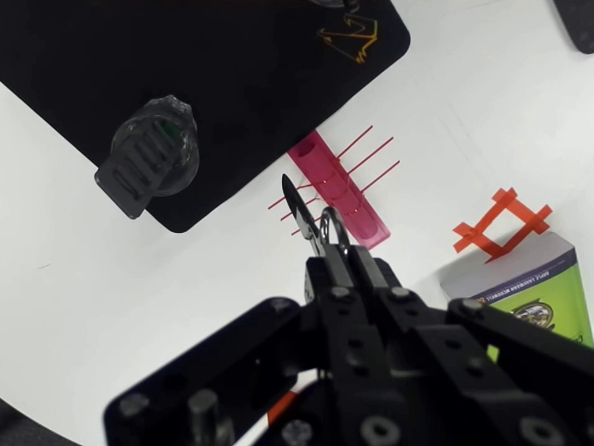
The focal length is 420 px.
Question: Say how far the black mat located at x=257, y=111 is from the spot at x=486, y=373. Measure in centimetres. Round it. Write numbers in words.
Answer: Forty-five centimetres

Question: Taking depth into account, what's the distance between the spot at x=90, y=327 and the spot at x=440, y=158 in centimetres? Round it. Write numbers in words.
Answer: Fifty-five centimetres

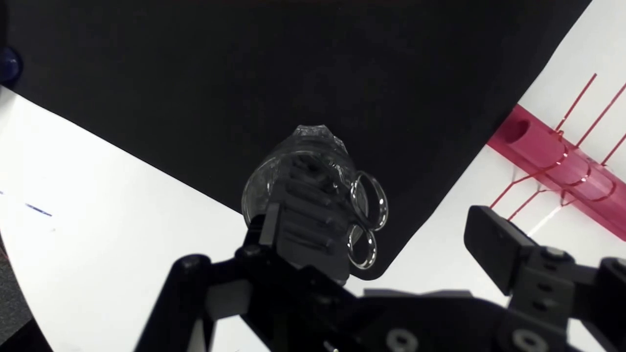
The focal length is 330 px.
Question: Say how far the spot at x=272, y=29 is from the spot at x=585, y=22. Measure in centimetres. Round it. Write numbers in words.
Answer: Twenty-seven centimetres

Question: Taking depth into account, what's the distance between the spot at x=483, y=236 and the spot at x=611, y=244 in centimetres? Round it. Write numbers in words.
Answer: Thirty-two centimetres

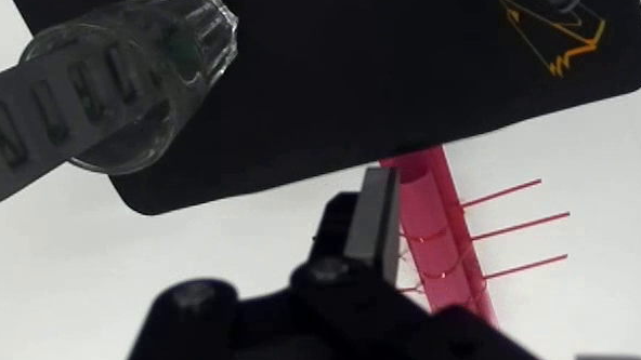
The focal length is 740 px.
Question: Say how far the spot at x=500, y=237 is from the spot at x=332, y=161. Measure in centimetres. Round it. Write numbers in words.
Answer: Thirteen centimetres

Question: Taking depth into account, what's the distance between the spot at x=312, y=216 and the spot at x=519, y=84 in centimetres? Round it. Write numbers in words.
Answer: Eighteen centimetres

